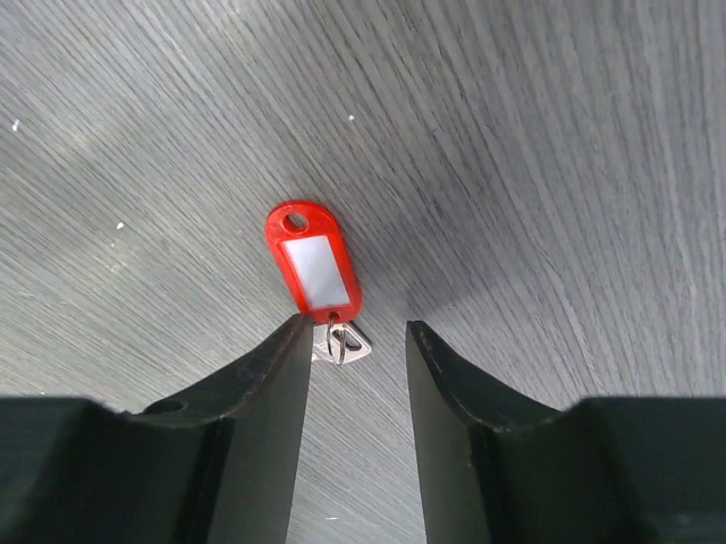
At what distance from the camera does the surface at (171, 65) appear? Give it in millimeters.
approx. 99 mm
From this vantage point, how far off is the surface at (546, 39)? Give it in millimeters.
approx. 93 mm
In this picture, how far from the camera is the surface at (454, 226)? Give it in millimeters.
approx. 128 mm
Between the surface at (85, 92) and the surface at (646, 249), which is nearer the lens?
the surface at (85, 92)
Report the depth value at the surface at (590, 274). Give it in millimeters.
approx. 139 mm
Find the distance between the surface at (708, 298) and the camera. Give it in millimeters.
approx. 144 mm
